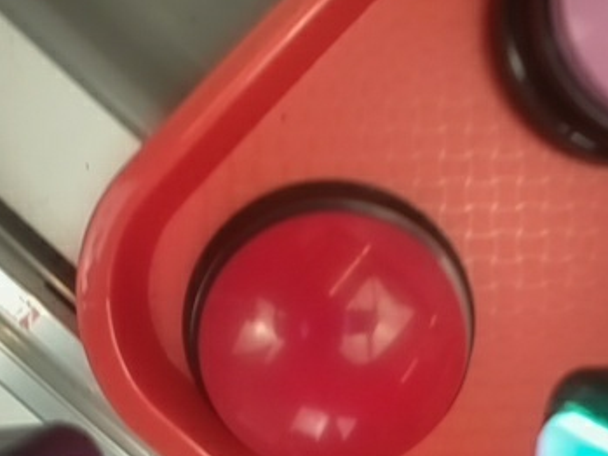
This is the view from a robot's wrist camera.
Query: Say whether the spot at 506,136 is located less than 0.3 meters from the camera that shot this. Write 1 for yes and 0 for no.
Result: 1
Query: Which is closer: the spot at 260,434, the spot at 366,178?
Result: the spot at 260,434
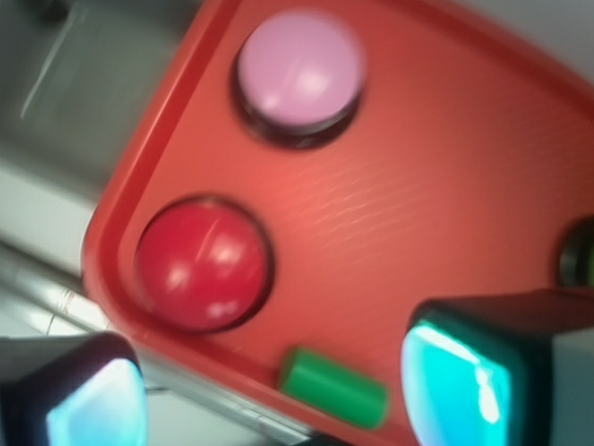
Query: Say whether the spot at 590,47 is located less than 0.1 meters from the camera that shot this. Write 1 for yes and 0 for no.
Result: 0
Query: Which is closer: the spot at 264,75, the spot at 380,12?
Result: the spot at 264,75
